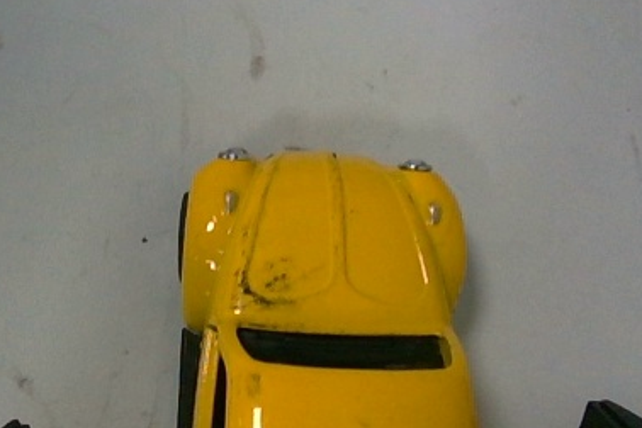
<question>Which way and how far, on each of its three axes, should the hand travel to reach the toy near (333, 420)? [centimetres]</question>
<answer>right: 0.7, then up: 0.8, then back: 0.8</answer>
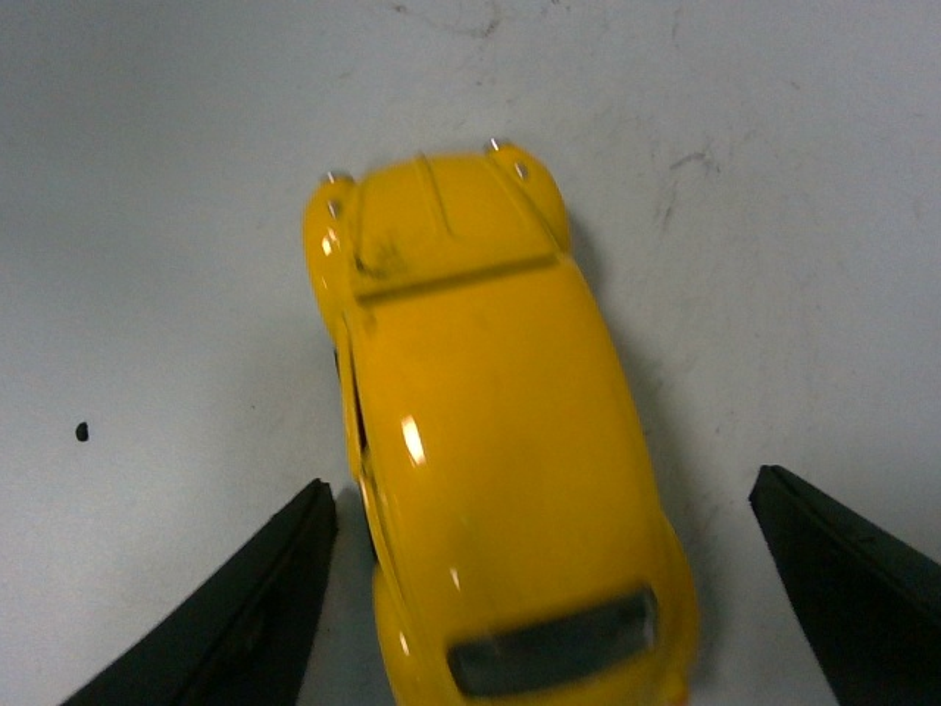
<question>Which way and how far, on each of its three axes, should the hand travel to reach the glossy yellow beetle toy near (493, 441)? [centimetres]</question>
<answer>left: 0.5, then up: 2.0, then back: 1.2</answer>
